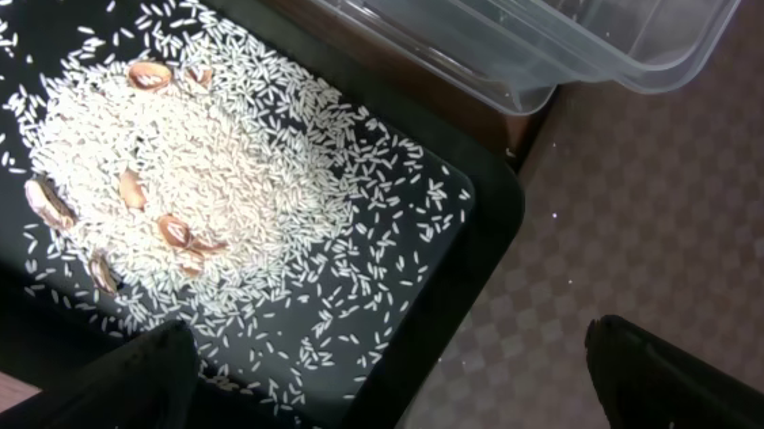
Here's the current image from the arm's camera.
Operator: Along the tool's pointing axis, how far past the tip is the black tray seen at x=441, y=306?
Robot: roughly 112 millimeters
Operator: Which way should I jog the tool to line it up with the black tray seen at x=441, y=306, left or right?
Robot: right
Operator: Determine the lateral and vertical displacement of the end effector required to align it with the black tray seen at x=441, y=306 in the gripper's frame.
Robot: right by 29 millimeters and down by 88 millimeters
